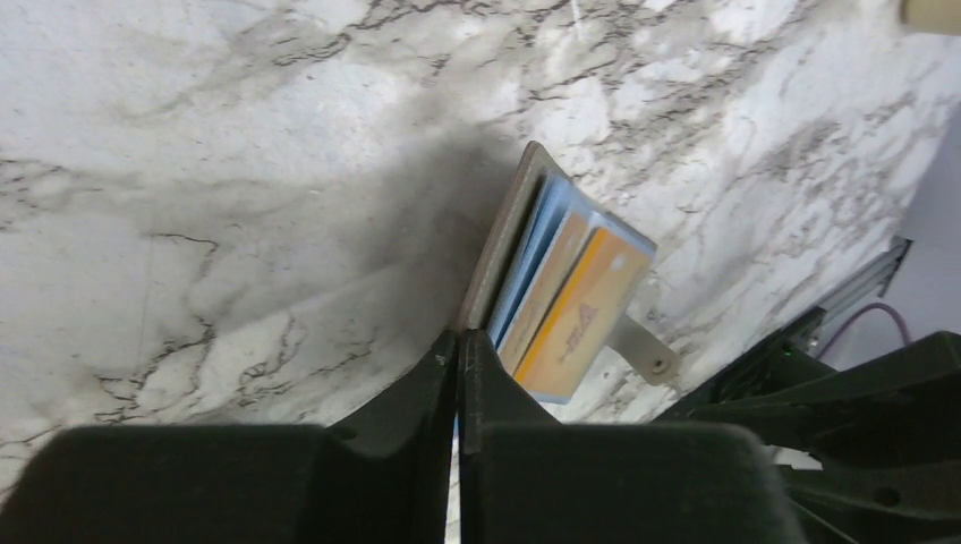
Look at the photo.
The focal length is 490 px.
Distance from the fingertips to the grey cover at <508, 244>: 32 mm.
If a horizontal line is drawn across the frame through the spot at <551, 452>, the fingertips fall above it.
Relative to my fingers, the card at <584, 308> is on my right.
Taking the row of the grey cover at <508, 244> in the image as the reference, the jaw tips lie below it.
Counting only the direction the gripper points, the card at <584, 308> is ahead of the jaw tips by 23 mm.
